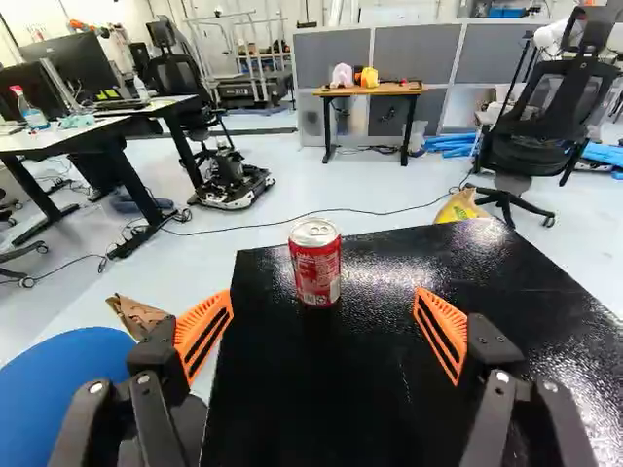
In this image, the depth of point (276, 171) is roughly 257 centimetres.
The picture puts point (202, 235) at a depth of 175 centimetres.
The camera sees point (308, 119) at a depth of 291 centimetres.
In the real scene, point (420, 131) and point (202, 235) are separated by 252 centimetres, point to point.
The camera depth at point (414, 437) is 20 centimetres.
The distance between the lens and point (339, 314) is 29 centimetres.
